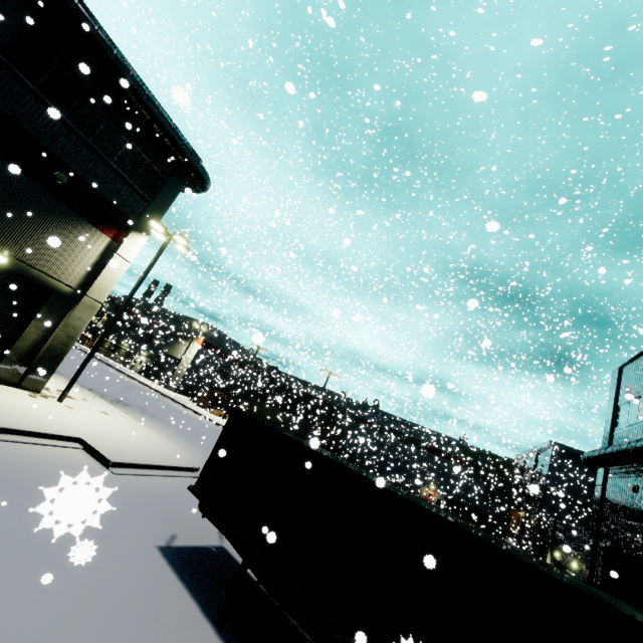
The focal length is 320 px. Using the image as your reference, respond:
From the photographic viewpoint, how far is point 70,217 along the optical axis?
14.5 meters

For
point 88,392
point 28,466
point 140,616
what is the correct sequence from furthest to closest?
point 88,392, point 28,466, point 140,616

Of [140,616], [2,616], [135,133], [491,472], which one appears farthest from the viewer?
[491,472]

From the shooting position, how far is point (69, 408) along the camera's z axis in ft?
48.8

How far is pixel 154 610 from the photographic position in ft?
19.1

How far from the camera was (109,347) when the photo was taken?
5462cm

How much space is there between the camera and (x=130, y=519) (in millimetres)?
8414

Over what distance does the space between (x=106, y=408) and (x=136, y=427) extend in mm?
2740

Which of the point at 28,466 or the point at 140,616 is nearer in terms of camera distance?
the point at 140,616

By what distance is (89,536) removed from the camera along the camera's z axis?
7055mm

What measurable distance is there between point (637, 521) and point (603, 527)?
143 inches

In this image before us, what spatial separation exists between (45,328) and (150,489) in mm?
9542

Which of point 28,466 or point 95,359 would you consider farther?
point 95,359

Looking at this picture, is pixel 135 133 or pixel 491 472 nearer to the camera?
pixel 135 133

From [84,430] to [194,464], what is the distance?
4.70 m

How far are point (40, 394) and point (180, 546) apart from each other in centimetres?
1181

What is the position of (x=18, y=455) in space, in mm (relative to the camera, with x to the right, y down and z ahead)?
(-8568, 3794, 9094)

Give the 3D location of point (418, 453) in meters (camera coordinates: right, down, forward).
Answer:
(15.67, 21.36, 51.97)

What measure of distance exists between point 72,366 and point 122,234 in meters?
19.8

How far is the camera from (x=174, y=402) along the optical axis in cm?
3644

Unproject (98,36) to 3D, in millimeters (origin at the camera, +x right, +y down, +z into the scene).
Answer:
(-8825, -11296, 12750)

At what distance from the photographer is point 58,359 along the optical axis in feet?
50.2

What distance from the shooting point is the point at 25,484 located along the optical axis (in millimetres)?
7863
